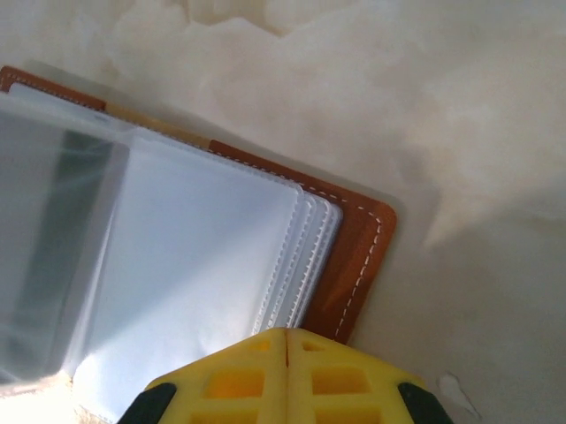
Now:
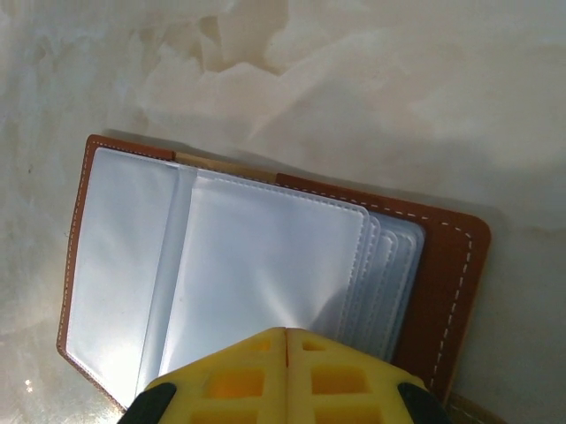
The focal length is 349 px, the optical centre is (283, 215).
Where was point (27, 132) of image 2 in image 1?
out of view
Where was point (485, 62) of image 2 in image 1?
[506, 48]
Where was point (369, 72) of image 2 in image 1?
[382, 45]
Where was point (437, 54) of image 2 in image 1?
[457, 34]
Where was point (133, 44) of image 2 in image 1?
out of view
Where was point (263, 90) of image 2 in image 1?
[261, 52]
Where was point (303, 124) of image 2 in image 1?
[305, 95]
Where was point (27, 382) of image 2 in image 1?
out of view
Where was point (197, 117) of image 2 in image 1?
[179, 74]
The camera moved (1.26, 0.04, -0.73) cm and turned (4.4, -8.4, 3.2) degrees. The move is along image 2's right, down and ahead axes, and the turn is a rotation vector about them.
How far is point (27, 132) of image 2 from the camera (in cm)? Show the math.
Match in image 1: out of view, so can't triangulate
Estimated depth: about 20.1 cm
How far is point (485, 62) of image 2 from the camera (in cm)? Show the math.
Match in image 1: (506, 48)
Lens distortion: small
Without the rotation = (506, 48) rotated by (-4.4, 8.4, -3.2) degrees = (565, 49)
Shift in x = 565 - 485 = 80 px
Pixels from centre = 565 - 283 = 282 px
Depth = (focal length * move right - pixels from centre * move ahead) / shift = (349 * 1.26 - 282 * (-0.73)) / 80 = (439.74 - (-205.86)) / 80 = 645.6 / 80 = 8.1 cm
